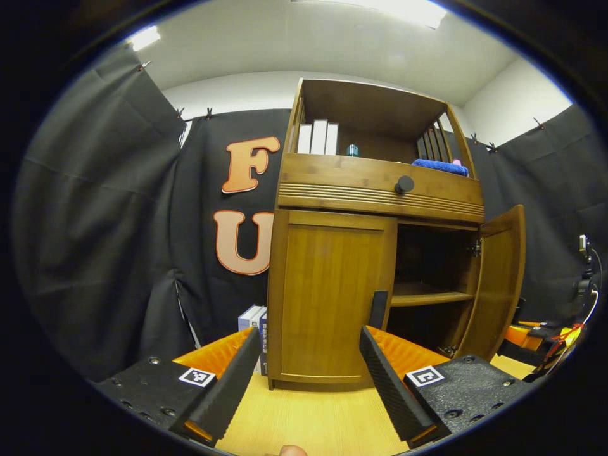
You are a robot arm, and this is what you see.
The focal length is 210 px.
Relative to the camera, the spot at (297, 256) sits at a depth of 42.1 cm.
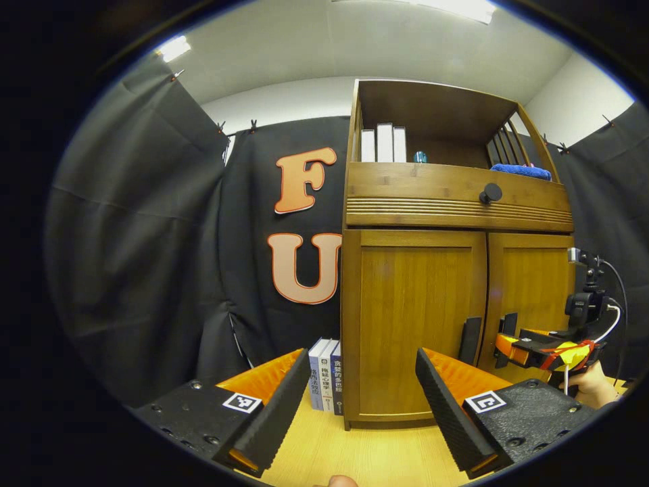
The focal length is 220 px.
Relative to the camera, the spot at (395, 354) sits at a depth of 34.1 cm.
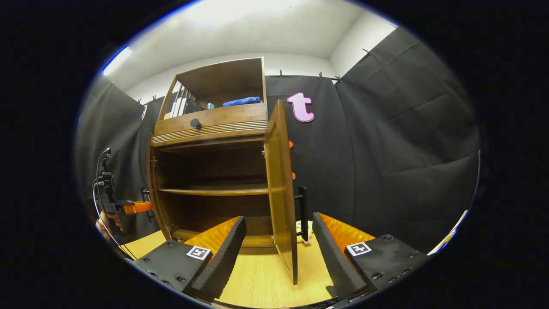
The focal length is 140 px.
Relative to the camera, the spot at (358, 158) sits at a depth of 92.1 cm.
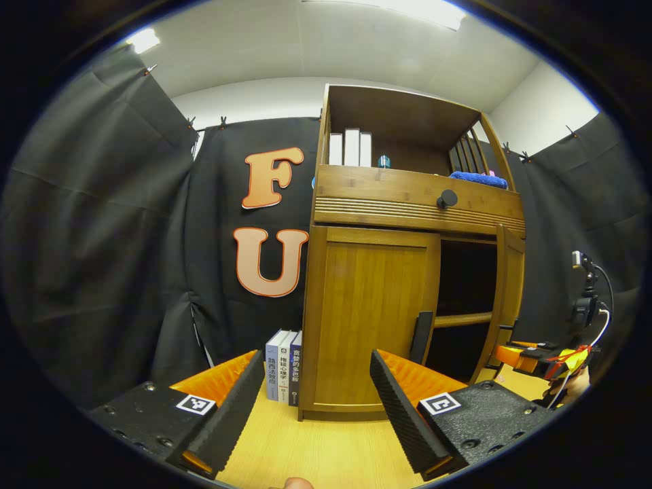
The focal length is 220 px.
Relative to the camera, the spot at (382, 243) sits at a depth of 41.3 cm.
